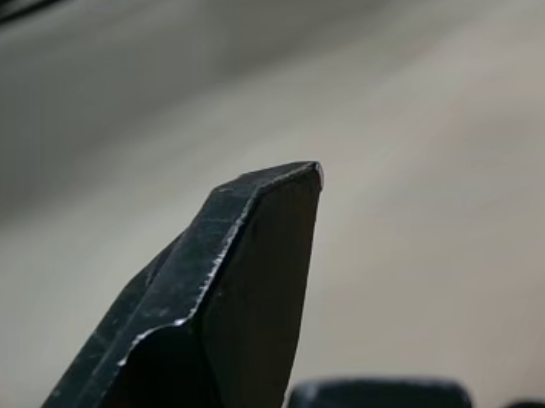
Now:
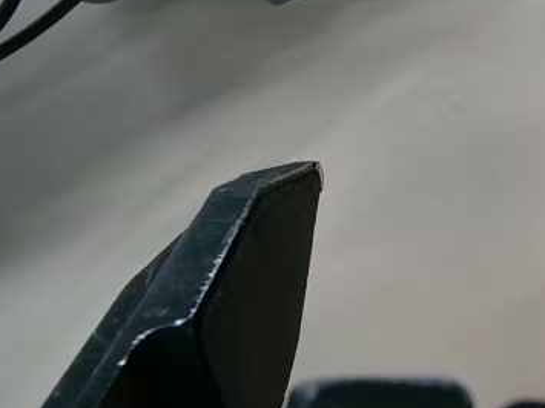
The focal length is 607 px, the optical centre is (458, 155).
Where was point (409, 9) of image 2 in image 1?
out of view
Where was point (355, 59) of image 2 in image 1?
[401, 22]
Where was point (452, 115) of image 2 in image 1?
[496, 86]
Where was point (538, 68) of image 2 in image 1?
out of view
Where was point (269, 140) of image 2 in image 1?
[313, 96]
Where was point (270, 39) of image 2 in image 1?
out of view
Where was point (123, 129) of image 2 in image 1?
[168, 74]
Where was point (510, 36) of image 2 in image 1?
out of view
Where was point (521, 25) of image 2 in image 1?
out of view
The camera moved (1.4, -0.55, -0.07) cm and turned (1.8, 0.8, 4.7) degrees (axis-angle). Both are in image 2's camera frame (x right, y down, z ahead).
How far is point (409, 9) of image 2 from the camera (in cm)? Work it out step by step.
Same point in image 1: out of view, so can't triangulate
Depth ≈ 32.2 cm
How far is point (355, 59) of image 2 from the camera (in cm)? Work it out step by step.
Same point in image 1: (401, 22)
Lens distortion: small
With the camera's turn undone = (401, 22) rotated by (-1.8, -0.8, -4.7) degrees = (383, 47)
Disparity in x = 383 − 355 = 28 px
Pixels from centre = 383 − 458 = -75 px
Depth = (focal length × move right − pixels from centre × move ahead) ÷ disparity = (607 × 1.4 − (-75) × (-0.07)) ÷ 28 = (849.8 − 5.25) ÷ 28 = 844.55 ÷ 28 = 30.2 cm
